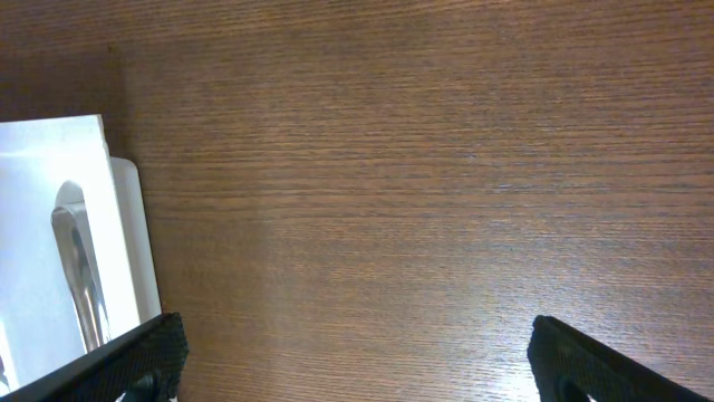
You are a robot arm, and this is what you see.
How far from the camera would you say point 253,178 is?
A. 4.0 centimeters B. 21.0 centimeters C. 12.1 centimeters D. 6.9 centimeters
B
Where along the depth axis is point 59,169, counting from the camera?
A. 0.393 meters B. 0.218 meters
B
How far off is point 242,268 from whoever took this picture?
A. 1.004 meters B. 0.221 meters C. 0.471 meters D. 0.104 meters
B
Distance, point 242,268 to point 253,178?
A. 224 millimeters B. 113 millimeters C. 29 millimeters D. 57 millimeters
D
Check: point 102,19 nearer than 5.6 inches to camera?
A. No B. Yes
A
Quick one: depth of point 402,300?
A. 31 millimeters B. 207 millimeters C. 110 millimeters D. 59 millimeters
B
